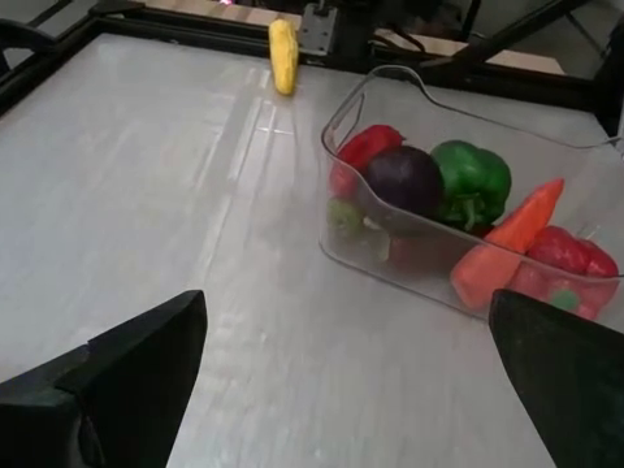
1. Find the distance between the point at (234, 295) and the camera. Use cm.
Maybe 32.6 cm.
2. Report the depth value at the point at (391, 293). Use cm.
Roughly 34.4 cm from the viewpoint.
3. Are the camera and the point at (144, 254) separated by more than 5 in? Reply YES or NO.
YES.
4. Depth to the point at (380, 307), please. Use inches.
13.1 in from the camera.
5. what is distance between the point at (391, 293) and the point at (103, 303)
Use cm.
Looks like 22.2 cm.
